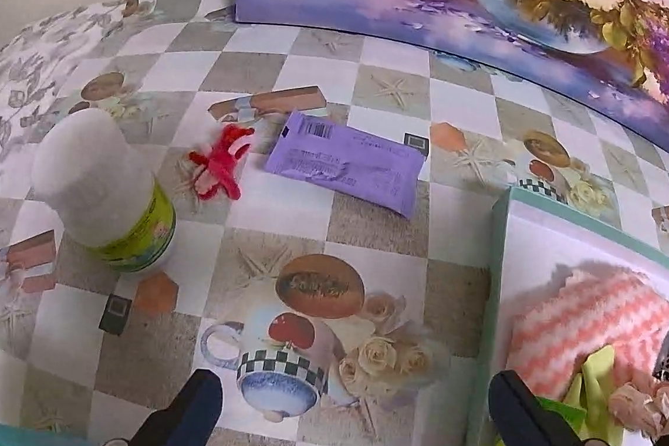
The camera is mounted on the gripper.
Which of the two gets the smaller horizontal pixel coordinate, the purple packet at (349, 161) or the red hair clip? Answer: the red hair clip
Which side of the red hair clip, left or right from the camera's view, is farther from the purple packet at (349, 161) for a hand to reach in? Answer: left
